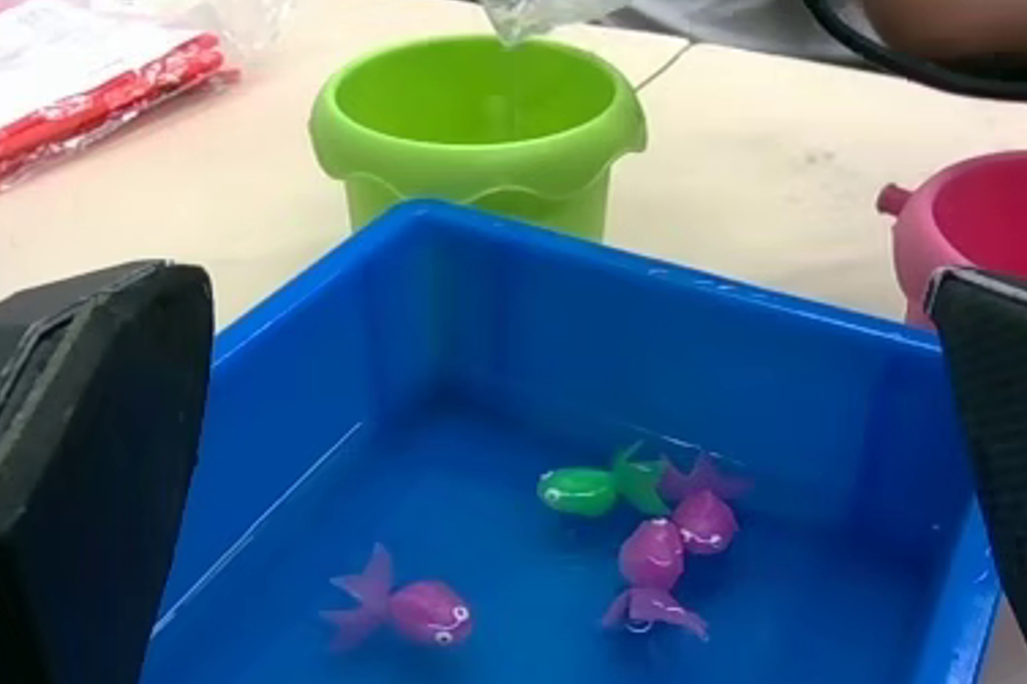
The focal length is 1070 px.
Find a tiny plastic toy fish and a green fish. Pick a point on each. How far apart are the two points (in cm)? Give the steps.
Tiny plastic toy fish: pixel (652, 560), depth ≈ 28.3 cm
Green fish: pixel (578, 491), depth ≈ 30.6 cm
Gap in the image plane ≈ 2.4 cm
Depth gap = 30.6 - 28.3 = 2.3 cm
Total distance = sqrt(gap in the image plane^2 + depth gap^2) = sqrt(2.4^2 + 2.3^2) = 3.3 cm
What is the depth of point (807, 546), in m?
0.299
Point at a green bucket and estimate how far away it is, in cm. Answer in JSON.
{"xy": [475, 113], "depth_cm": 43.3}
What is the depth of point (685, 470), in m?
0.314
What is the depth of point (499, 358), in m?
0.341
